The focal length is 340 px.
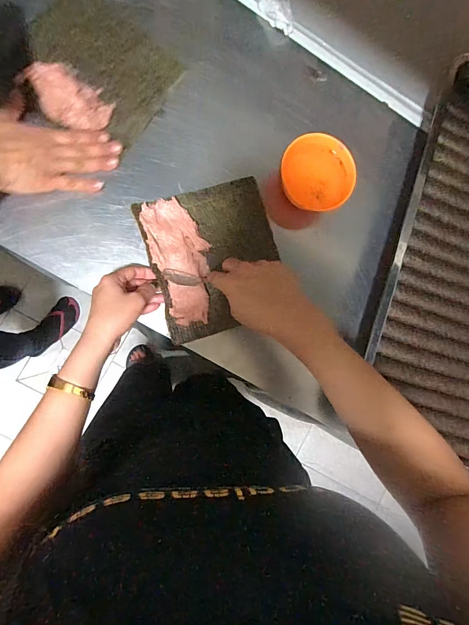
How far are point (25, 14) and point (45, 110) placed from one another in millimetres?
138

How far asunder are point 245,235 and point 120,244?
0.585ft

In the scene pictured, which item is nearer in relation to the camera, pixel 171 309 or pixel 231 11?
pixel 171 309

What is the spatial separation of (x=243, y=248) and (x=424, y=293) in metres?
0.28

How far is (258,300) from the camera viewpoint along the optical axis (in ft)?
1.22

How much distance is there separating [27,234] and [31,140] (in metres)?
0.11

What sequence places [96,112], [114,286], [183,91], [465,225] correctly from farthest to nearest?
[465,225]
[183,91]
[96,112]
[114,286]

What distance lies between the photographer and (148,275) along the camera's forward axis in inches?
17.94

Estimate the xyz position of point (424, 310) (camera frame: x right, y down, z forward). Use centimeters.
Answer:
(27.9, -0.3, 53.2)

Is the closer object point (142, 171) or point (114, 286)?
point (114, 286)

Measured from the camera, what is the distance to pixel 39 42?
447mm

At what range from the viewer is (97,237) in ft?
1.51

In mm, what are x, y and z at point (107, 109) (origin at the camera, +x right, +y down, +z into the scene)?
(-173, -275, 458)

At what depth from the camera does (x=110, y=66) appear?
0.47 m

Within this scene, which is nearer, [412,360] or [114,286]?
[114,286]

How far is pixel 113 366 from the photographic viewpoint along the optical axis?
1236mm

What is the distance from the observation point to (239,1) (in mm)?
521

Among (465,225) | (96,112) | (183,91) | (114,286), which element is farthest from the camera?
(465,225)

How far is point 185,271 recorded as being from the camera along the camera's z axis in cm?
46.8

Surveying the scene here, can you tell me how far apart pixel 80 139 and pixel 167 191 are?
128 millimetres

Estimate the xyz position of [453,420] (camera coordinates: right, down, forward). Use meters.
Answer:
(0.319, 0.159, 0.528)

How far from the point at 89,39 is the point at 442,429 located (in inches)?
29.58

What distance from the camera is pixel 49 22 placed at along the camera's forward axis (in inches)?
17.96
